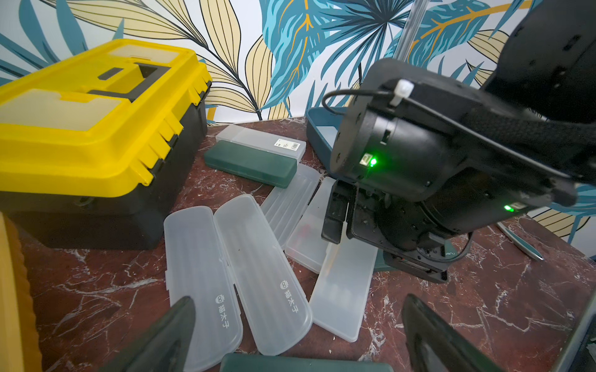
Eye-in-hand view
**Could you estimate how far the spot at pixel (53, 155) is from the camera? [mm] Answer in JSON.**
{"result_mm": 195}

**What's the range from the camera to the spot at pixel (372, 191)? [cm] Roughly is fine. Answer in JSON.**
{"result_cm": 22}

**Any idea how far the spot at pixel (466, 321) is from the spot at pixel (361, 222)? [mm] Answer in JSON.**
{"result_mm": 279}

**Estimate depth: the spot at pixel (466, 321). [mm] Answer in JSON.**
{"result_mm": 321}

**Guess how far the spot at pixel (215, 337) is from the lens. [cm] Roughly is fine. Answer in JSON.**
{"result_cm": 24}

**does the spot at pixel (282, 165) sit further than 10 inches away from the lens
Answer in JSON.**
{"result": true}

